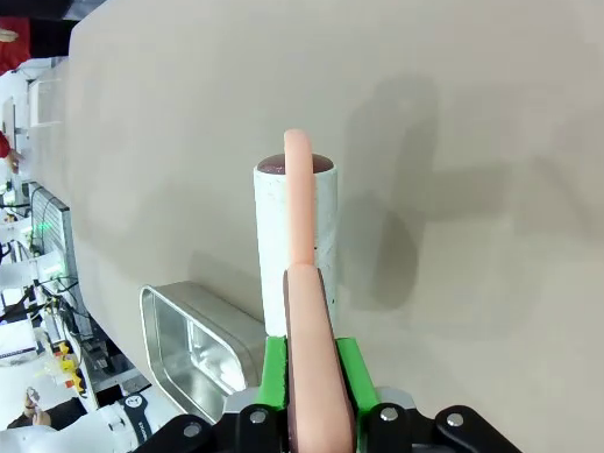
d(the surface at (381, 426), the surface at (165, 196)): 0.409 m
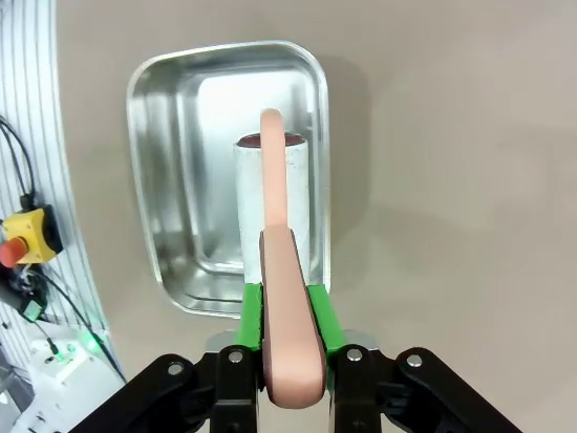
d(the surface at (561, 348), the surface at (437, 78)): 0.287 m
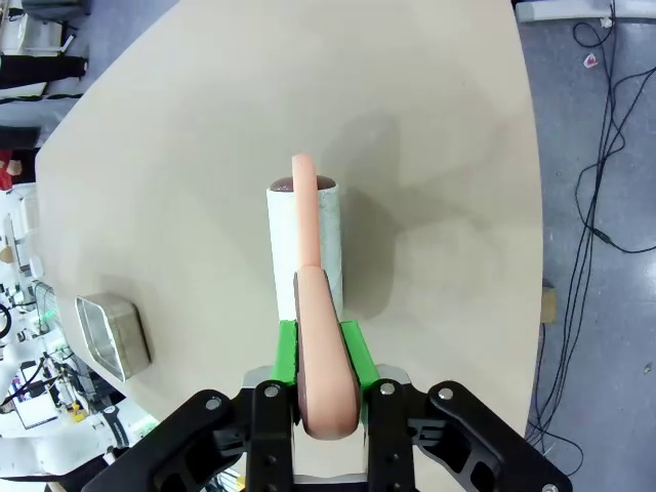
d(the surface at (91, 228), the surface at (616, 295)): 1.241 m
